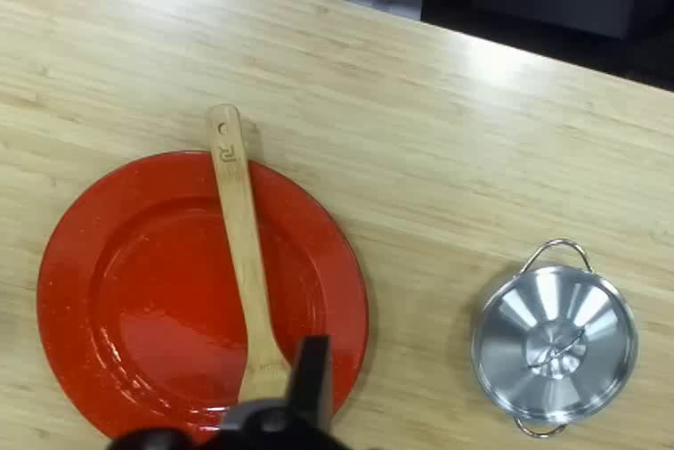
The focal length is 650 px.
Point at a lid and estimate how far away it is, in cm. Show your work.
Location: (515, 372)
Edge pixels: (488, 398), (616, 289)
Span in pixels = sqrt((616 - 488)**2 + (398 - 289)**2) = 168 px
Physical span ~ 12.2 cm
Depth = focal length * physical span / span in pixels = 650 * 12.2 / 168 = 47.2 cm
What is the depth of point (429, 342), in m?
0.54
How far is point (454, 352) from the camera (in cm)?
54.0
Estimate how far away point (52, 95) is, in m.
0.49
